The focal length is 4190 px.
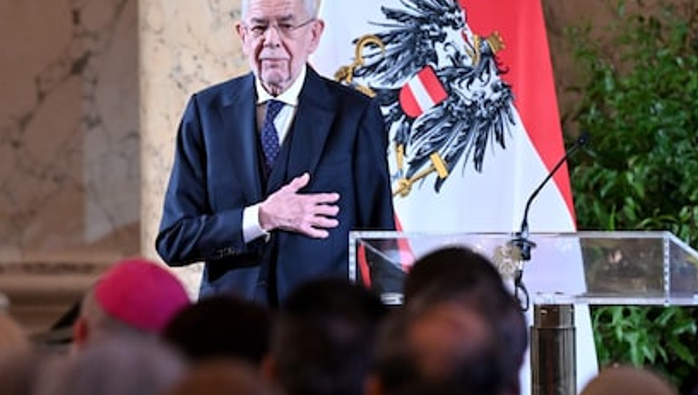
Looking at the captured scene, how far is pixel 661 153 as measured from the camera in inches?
649

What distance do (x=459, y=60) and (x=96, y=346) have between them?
8.98 meters

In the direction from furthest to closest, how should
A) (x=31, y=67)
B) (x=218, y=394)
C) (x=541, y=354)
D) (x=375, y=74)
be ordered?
1. (x=31, y=67)
2. (x=375, y=74)
3. (x=541, y=354)
4. (x=218, y=394)

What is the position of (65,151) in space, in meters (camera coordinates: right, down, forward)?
(-1.36, -0.22, 20.12)

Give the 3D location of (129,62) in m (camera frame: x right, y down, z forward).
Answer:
(-1.06, -0.65, 20.14)

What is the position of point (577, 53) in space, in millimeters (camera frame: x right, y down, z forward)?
(937, -590, 17233)

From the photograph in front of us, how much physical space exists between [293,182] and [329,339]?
5082 millimetres

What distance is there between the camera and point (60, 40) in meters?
20.1

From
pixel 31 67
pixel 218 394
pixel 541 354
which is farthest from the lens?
pixel 31 67

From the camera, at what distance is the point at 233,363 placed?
5934mm

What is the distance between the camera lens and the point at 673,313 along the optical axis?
53.4 feet

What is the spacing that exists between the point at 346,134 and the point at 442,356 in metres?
5.77

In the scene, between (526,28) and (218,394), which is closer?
(218,394)

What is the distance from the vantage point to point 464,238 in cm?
1149

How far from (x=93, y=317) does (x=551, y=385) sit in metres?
2.76

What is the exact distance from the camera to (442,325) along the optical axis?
6808 mm

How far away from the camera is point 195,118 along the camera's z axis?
1261cm

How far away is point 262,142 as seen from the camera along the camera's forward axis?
12.5m

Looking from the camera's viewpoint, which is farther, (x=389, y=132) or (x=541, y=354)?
(x=389, y=132)

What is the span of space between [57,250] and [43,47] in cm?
99

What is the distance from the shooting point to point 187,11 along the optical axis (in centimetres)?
1545

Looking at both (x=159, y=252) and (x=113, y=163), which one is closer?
(x=159, y=252)

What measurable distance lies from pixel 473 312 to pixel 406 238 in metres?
4.02
